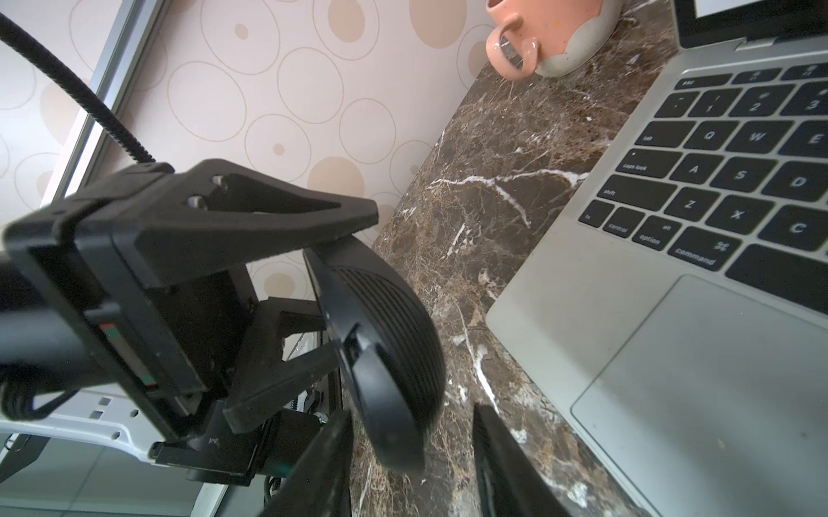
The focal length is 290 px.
> To list the black wireless mouse @ <386, 358> after the pink mug @ <537, 40> when naming things across the image from one edge to the other, which edge, right or left, do you begin at?
right
> Which way should I push the black wireless mouse @ <386, 358> to get it closer to the pink mug @ <537, 40>: left or right, from the camera's view?
right
